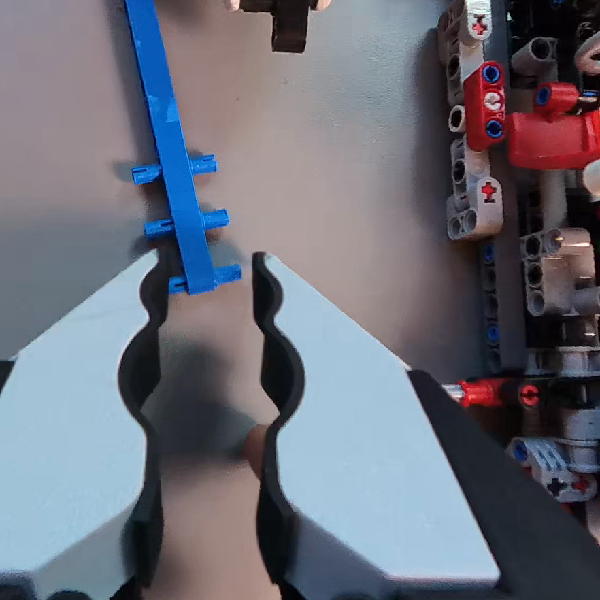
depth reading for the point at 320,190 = 168 millimetres
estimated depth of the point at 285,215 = 164 millimetres
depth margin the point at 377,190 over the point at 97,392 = 90 millimetres
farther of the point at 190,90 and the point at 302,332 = The point at 190,90
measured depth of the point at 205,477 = 149 millimetres
